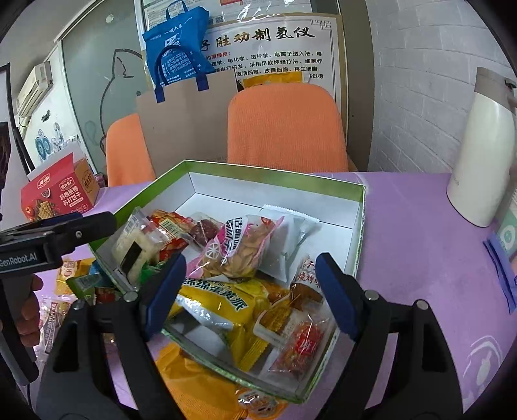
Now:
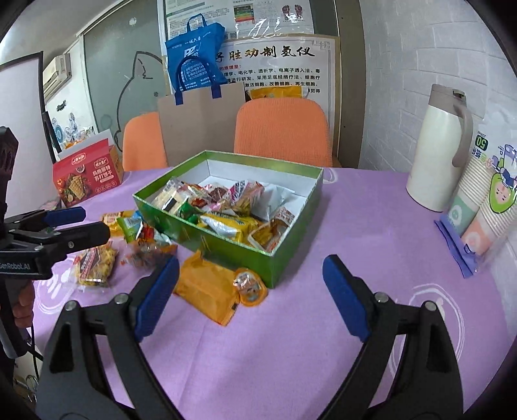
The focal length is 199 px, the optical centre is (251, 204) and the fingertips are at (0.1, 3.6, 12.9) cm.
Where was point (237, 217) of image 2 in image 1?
[233, 285]
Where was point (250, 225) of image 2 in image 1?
[256, 306]
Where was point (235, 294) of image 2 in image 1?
[240, 410]
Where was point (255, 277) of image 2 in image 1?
[269, 395]
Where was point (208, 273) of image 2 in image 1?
[194, 386]
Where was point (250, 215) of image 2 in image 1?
[256, 275]
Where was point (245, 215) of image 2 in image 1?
[246, 280]
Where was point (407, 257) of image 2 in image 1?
[466, 304]
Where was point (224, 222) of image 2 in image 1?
[212, 306]
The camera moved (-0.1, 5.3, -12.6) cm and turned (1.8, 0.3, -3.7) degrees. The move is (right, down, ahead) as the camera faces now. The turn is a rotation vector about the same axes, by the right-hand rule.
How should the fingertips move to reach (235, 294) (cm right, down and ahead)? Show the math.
Match in image 1: (240, 410)
Lens distortion: too large to triangulate
Depth by eye ≈ 20.8 cm
Right of the camera ≈ -1.8 cm
Down from the camera ≈ 10.1 cm
From the fingertips = (right, down, depth) - fingertips = (-1.8, 10.1, 20.8) - (0.1, 3.6, 12.9) = (-1.9, 6.5, 7.9) cm
Between the fingers? no
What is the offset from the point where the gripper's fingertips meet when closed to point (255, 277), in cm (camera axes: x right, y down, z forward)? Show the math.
Match in image 1: (269, 395)
Lens distortion: too large to triangulate
Depth by eye ≈ 21.0 cm
Right of the camera ≈ 0.4 cm
Down from the camera ≈ 8.0 cm
From the fingertips = (right, down, depth) - fingertips = (0.4, 8.0, 21.0) - (0.1, 3.6, 12.9) = (0.3, 4.4, 8.1) cm
Between the fingers? no
